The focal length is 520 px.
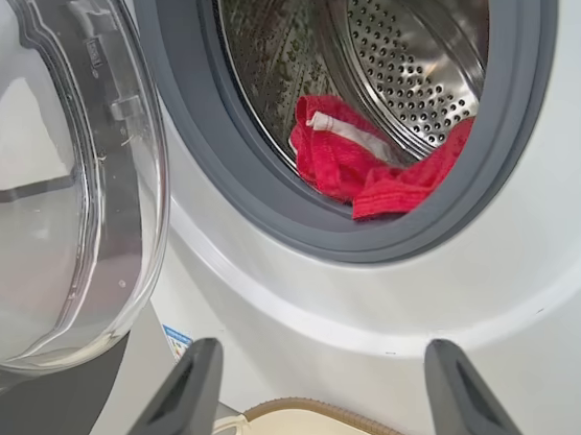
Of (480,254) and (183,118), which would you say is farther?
(183,118)

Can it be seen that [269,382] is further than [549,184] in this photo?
Yes

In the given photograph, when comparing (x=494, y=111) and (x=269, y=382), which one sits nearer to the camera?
(x=494, y=111)

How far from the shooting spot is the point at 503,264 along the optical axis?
0.32m

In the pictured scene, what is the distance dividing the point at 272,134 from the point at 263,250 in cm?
11.9

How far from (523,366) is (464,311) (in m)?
0.05

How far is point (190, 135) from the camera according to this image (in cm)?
47.5

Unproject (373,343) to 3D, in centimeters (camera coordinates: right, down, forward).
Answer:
(7.0, 10.8, 42.7)

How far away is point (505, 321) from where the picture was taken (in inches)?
12.89

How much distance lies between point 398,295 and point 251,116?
0.23 m

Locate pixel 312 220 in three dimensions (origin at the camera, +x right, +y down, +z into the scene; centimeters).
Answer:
(1.9, 0.3, 44.6)

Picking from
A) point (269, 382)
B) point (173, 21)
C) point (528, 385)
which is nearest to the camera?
point (528, 385)

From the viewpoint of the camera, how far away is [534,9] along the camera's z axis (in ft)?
0.83

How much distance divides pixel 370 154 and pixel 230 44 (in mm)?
171

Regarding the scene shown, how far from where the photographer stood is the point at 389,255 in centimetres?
38.5

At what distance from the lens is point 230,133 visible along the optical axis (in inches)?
19.36

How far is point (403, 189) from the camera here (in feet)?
1.36

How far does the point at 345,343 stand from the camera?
0.45 m

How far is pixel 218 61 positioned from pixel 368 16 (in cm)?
29.2

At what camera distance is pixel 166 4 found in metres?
0.44

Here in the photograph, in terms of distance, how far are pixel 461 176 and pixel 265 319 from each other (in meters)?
0.26

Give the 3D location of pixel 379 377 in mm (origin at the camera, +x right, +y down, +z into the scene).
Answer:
(77, 139, 431)

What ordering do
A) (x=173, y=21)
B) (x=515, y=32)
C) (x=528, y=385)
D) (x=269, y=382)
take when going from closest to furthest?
(x=515, y=32) < (x=528, y=385) < (x=173, y=21) < (x=269, y=382)
